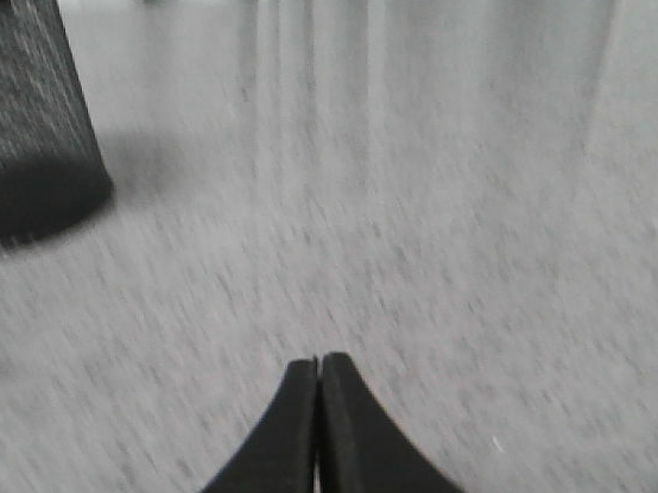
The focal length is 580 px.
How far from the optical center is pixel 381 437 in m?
0.08

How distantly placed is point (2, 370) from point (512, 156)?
9.52 inches

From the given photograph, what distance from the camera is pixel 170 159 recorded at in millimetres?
314

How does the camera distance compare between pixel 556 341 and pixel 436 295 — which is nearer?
pixel 556 341

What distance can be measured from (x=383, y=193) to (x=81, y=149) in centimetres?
13.8

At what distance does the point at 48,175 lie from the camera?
0.806 ft

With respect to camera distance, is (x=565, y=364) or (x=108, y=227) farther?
(x=108, y=227)

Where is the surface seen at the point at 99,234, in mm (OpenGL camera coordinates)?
(-102, 5, -257)

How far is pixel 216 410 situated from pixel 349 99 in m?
0.25

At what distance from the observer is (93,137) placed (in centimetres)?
27.0

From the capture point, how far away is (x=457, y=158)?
0.979ft

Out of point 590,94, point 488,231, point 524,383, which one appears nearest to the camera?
point 524,383

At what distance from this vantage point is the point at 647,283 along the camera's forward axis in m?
0.21

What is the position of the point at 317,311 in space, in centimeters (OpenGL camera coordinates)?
(-0.4, -2.3, -20.8)

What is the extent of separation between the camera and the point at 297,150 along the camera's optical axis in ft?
1.03

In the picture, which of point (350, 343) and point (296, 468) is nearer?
point (296, 468)

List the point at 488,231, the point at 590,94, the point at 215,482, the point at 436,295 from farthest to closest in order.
the point at 590,94 → the point at 488,231 → the point at 436,295 → the point at 215,482

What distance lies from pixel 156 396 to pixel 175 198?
122mm

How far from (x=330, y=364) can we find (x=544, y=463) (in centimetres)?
8.1

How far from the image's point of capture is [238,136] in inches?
13.14

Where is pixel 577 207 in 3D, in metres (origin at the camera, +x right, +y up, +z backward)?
(0.108, 0.017, -0.255)

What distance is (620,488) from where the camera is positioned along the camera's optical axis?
0.486 feet

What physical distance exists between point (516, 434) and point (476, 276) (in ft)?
0.23
